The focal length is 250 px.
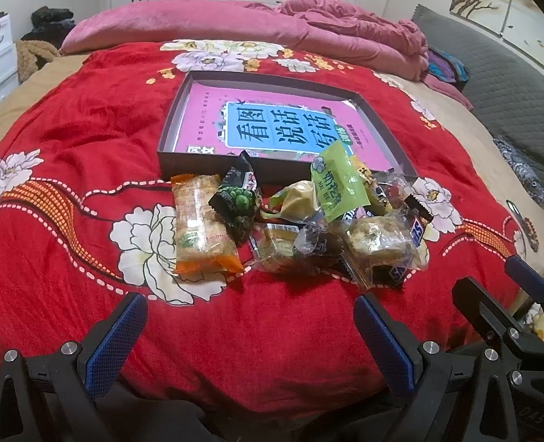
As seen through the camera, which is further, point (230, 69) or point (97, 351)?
point (230, 69)

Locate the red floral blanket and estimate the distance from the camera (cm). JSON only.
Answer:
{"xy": [57, 173], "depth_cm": 19.3}

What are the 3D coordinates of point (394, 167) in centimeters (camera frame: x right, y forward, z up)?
(17.5, 31.6, 7.6)

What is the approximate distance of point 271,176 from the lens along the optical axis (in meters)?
0.242

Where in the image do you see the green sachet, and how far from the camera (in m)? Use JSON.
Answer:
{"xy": [335, 185], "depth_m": 0.197}

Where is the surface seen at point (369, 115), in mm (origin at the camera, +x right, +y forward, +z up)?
(170, 373, 179)

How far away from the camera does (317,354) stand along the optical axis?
16.2 cm

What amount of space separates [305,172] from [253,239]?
3.56 inches

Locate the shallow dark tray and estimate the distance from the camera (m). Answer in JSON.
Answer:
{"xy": [174, 116], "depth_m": 0.269}

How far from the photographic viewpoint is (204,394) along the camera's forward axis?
5.25 inches

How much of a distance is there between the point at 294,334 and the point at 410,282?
0.129 metres

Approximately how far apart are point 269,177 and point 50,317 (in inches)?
9.45

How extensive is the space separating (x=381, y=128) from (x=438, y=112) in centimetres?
55.9

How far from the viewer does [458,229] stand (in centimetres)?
26.4

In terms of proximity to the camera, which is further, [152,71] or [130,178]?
[152,71]

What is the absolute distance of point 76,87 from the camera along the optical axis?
0.306m

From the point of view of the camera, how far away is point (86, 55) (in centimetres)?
45.1

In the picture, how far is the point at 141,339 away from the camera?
0.136 m

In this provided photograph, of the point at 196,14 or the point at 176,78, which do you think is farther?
the point at 196,14

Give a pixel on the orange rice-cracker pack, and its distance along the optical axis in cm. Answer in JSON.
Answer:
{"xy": [197, 226], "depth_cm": 17.5}

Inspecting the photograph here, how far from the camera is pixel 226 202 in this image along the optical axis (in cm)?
18.0
